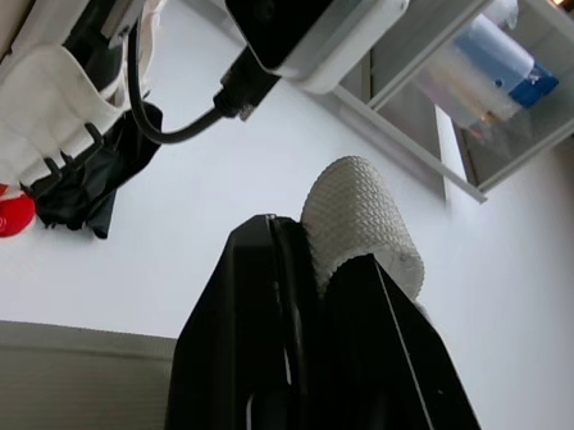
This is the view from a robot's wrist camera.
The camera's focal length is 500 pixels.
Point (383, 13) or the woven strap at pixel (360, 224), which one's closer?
the woven strap at pixel (360, 224)
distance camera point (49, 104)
0.28 m
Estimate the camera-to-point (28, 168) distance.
0.32 m
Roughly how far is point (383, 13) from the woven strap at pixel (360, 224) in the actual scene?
0.10 m
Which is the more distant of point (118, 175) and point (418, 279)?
point (118, 175)
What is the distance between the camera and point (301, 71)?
0.16 m
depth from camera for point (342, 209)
0.08 m
